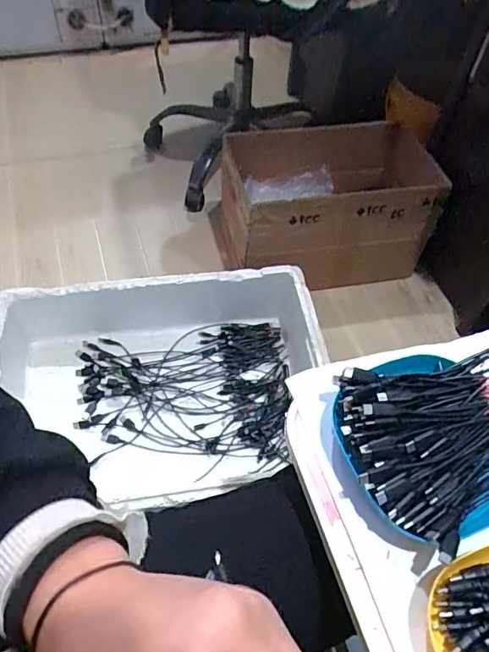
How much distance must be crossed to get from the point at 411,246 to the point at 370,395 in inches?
33.29

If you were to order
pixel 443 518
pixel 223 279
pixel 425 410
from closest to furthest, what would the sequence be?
pixel 443 518
pixel 425 410
pixel 223 279

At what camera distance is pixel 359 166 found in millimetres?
1174

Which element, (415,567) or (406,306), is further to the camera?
(406,306)

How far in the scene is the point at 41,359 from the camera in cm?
99.1

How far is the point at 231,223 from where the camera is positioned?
1285mm

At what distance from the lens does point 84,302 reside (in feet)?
3.17

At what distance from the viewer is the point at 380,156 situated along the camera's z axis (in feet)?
3.84

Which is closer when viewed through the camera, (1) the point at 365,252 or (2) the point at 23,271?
(1) the point at 365,252

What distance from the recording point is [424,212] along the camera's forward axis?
1069 millimetres

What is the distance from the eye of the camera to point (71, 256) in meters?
1.29

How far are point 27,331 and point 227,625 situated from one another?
926mm

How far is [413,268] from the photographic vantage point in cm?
120.2

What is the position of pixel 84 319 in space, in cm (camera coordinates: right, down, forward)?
(-32.4, -1.3, 100.4)

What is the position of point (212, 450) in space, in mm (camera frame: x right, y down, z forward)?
(-58, 228, 913)

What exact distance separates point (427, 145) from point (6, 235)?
1.05 metres

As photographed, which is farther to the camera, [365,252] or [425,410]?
[365,252]

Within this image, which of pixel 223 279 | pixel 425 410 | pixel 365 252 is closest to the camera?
pixel 425 410

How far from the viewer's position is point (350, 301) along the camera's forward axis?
1.22m

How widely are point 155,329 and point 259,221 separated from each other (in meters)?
0.32

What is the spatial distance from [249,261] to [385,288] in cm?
36.2

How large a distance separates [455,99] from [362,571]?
978mm

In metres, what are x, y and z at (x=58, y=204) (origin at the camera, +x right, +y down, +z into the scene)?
(-0.543, -0.355, 1.450)
